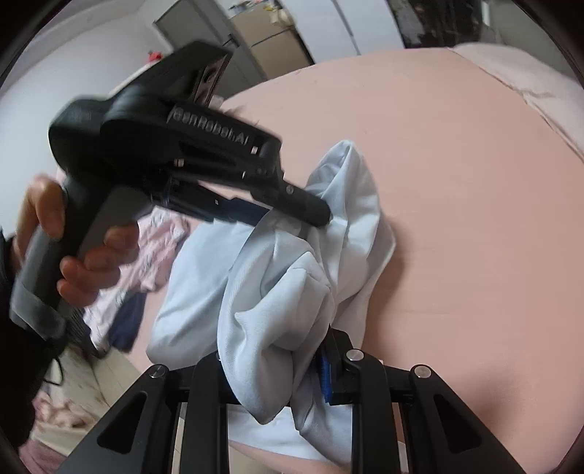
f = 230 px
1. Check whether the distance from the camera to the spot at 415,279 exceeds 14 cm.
yes
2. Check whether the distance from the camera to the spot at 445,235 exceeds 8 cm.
yes
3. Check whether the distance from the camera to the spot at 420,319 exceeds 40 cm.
no
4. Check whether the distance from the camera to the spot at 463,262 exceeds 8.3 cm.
yes
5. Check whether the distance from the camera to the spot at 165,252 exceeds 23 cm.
yes
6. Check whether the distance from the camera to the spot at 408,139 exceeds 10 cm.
yes
